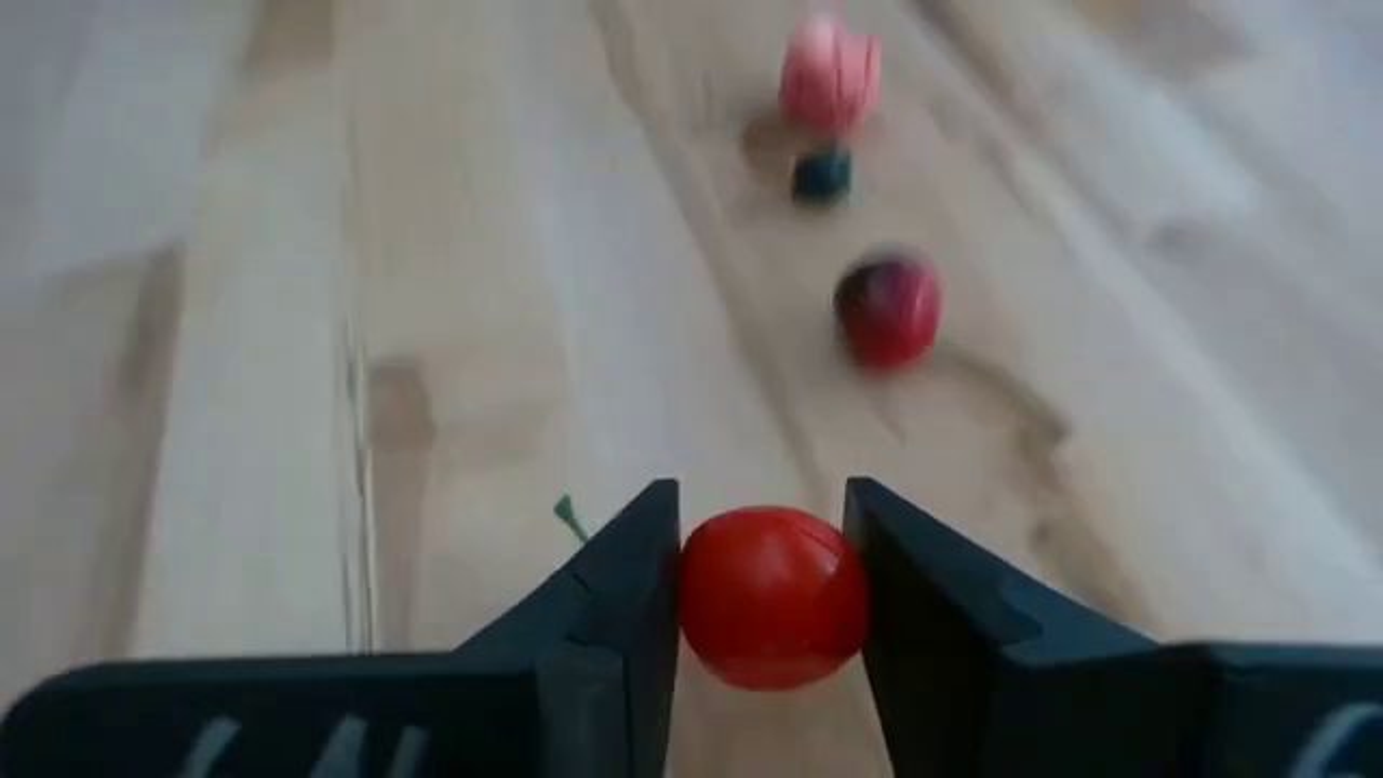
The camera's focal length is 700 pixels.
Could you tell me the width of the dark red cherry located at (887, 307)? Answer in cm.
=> roughly 2.1 cm
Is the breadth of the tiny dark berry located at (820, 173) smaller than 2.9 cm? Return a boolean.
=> true
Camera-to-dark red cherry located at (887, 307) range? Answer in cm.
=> It's 14.1 cm away.
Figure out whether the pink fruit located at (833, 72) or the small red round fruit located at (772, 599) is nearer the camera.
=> The small red round fruit, by the look of it.
